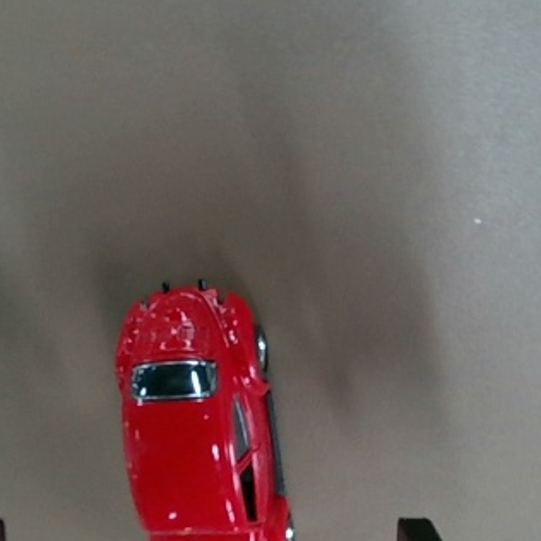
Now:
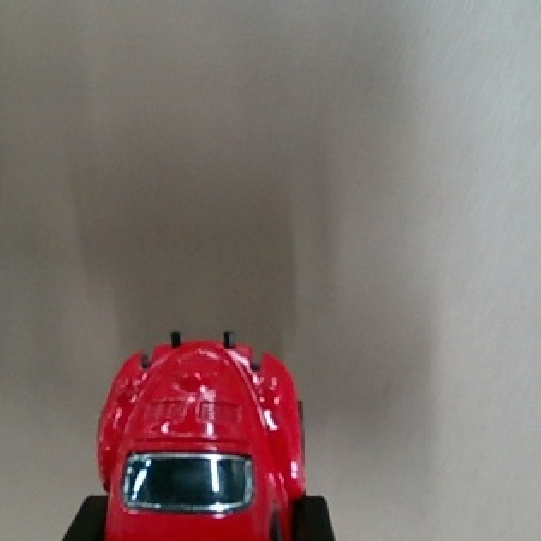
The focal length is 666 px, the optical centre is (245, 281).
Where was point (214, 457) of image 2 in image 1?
moved
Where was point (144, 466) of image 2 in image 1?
moved
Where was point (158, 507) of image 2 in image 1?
moved
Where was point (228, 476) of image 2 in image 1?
moved
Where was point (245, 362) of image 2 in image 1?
moved
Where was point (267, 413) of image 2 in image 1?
moved
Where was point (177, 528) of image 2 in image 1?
moved
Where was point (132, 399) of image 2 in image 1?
moved
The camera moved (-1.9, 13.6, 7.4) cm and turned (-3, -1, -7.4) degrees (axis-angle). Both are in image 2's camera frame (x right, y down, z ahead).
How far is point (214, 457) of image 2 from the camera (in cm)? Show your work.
In image 1: it moved, so can't triangulate
Depth ≈ 12.7 cm
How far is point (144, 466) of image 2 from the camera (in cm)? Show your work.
In image 1: it moved, so can't triangulate
Depth ≈ 12.7 cm
